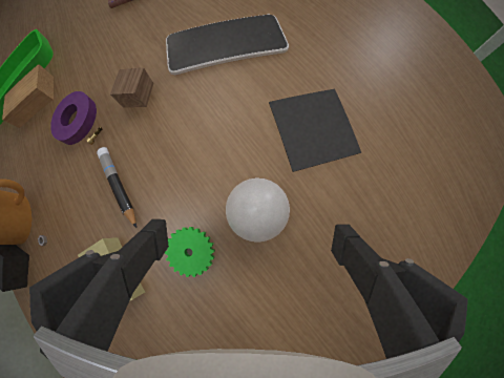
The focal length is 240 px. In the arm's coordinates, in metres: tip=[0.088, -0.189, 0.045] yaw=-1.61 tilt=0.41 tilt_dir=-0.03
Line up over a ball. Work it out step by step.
Ball: pixel (257, 210)
Spot straight below the gripper: (250, 234)
Error right in the image ≈ 0.005 m
Error up in the image ≈ 0.019 m
Image right, in the arm's axes = (cos(yaw), sin(yaw)) = (cos(-1.61), sin(-1.61)) = (-0.039, -0.999)
Image up, in the arm's axes = (-sin(yaw), cos(yaw)) = (0.999, -0.039)
Move = error right × image right + error up × image up = 0.005 × (-0.039, -0.999) + 0.019 × (0.999, -0.039) = (0.019, -0.006) m
New position = tip + move = (0.088, -0.189) + (0.019, -0.006) = (0.107, -0.195) m
Length of the move = √(0.019² + (-0.006)²) = 0.01992 m
Already lined up (within 0.02 m)? 0.01992 < 0.02, so yes
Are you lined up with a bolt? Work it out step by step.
Bolt: pixel (93, 135)
Spot straight below the gripper: (250, 234)
Error right in the image ≈ -0.194 m
Error up in the image ≈ 0.104 m
Image right, in the arm's axes = (cos(yaw), sin(yaw)) = (cos(-1.61), sin(-1.61)) = (-0.039, -0.999)
Image up, in the arm's axes = (-sin(yaw), cos(yaw)) = (0.999, -0.039)
Move = error right × image right + error up × image up = -0.194 × (-0.039, -0.999) + 0.104 × (0.999, -0.039) = (0.111, 0.190) m
New position = tip + move = (0.088, -0.189) + (0.111, 0.190) = (0.199, 0.001) m
Length of the move = √(0.111² + 0.190²) = 0.220 m
Lined up (within 0.02 m)? 0.220 ≥ 0.02, so no
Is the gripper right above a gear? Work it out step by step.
Gear: pixel (197, 248)
Spot straight below the gripper: (250, 234)
Error right in the image ≈ -0.050 m
Error up in the image ≈ -0.017 m
Image right, in the arm's axes = (cos(yaw), sin(yaw)) = (cos(-1.61), sin(-1.61)) = (-0.039, -0.999)
Image up, in the arm's axes = (-sin(yaw), cos(yaw)) = (0.999, -0.039)
Move = error right × image right + error up × image up = -0.050 × (-0.039, -0.999) + (-0.017) × (0.999, -0.039) = (-0.015, 0.051) m
New position = tip + move = (0.088, -0.189) + (-0.015, 0.051) = (0.073, -0.138) m
Length of the move = √((-0.015)² + 0.051²) = 0.053 m
Lined up (within 0.02 m)? 0.053 ≥ 0.02, so no
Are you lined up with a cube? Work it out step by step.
Cube: pixel (132, 87)
Spot straight below the gripper: (250, 234)
Error right in the image ≈ -0.133 m
Error up in the image ≈ 0.149 m
Image right, in the arm's axes = (cos(yaw), sin(yaw)) = (cos(-1.61), sin(-1.61)) = (-0.039, -0.999)
Image up, in the arm's axes = (-sin(yaw), cos(yaw)) = (0.999, -0.039)
Move = error right × image right + error up × image up = -0.133 × (-0.039, -0.999) + 0.149 × (0.999, -0.039) = (0.154, 0.127) m
New position = tip + move = (0.088, -0.189) + (0.154, 0.127) = (0.242, -0.062) m
Length of the move = √(0.154² + 0.127²) = 0.200 m
Lined up (within 0.02 m)? 0.200 ≥ 0.02, so no
